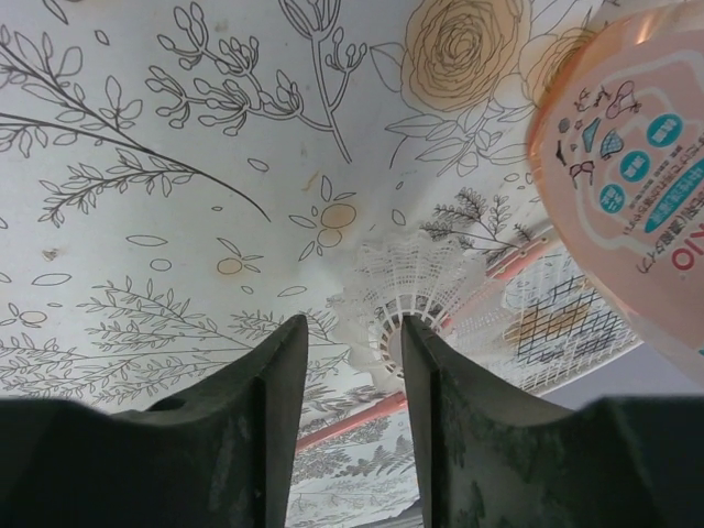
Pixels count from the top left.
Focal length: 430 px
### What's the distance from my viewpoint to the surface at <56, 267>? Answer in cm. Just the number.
13.1

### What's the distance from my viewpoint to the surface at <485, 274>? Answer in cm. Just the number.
20.6

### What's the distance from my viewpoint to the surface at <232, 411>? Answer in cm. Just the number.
6.9

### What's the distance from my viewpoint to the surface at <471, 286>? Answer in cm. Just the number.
20.9

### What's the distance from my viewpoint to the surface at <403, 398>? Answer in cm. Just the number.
25.8

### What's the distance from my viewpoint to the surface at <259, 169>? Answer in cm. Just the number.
13.0

